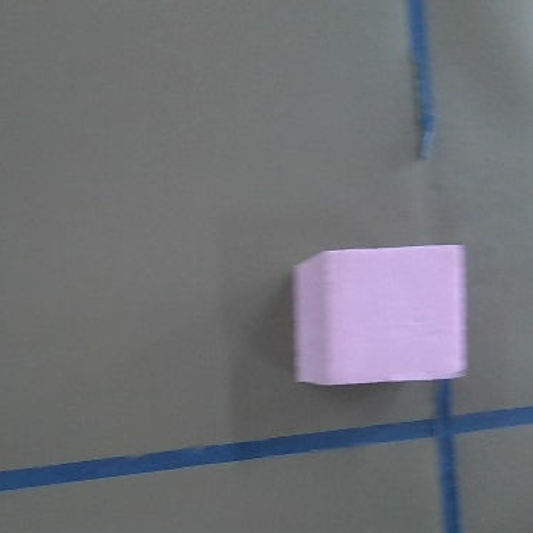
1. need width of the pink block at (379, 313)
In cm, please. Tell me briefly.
Just about 5.8 centimeters.
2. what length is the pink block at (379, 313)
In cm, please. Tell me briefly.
Best guess, 8.2 centimeters.
